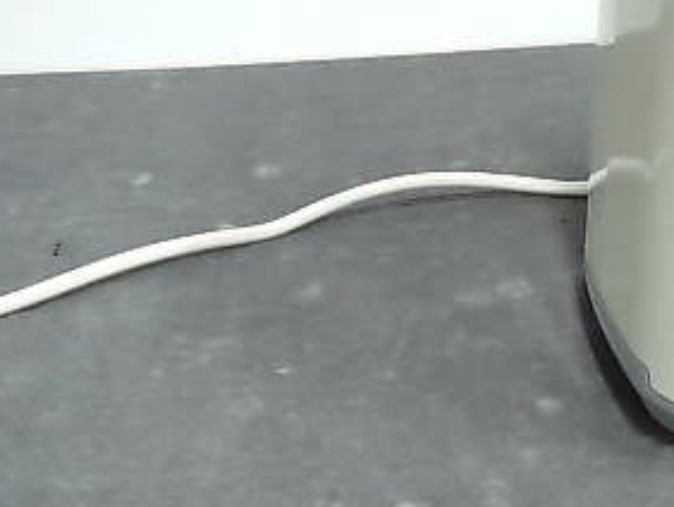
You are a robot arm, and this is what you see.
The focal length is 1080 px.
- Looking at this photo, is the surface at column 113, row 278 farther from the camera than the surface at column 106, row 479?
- yes
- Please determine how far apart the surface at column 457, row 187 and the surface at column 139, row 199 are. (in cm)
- around 16cm
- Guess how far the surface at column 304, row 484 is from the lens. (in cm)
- around 34cm
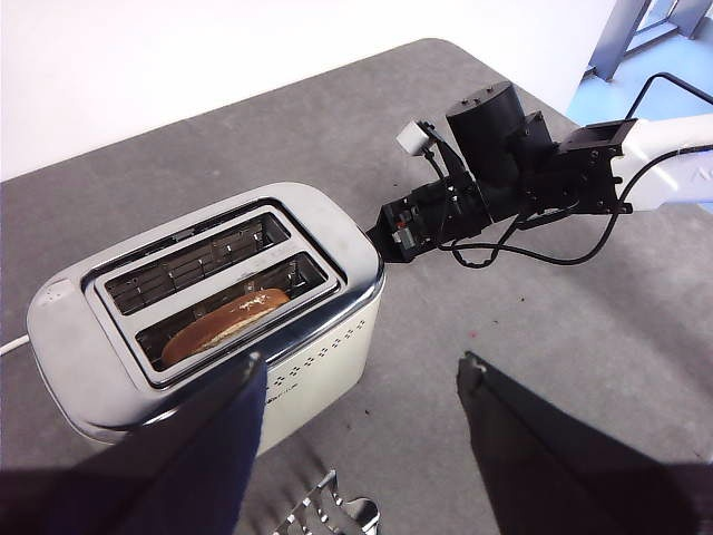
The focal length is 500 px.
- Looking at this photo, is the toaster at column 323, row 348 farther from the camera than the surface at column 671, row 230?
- no
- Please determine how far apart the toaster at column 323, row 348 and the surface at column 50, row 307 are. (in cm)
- around 19cm
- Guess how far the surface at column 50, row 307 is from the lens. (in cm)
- around 35cm
